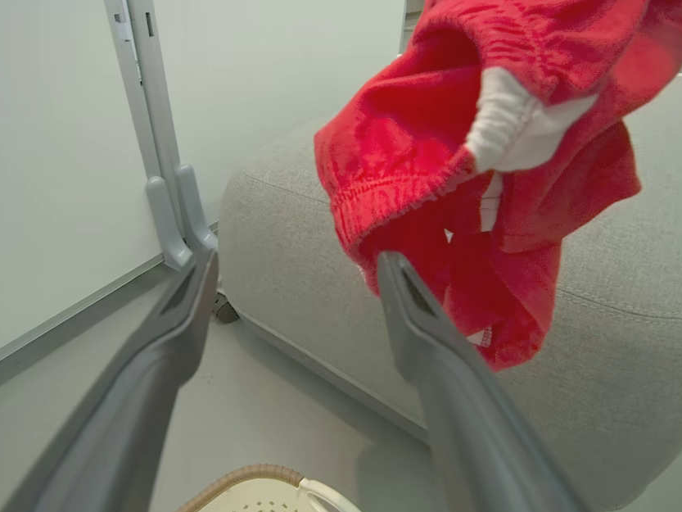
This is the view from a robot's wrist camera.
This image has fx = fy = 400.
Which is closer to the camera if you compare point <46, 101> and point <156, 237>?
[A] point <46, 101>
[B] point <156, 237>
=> [A] point <46, 101>
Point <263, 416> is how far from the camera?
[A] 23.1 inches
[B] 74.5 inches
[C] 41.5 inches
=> [A] 23.1 inches
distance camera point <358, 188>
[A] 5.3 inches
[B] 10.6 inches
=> [A] 5.3 inches
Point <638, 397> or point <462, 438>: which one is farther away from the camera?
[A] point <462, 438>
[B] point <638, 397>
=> [B] point <638, 397>
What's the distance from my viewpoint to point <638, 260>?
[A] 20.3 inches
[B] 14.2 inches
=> [B] 14.2 inches
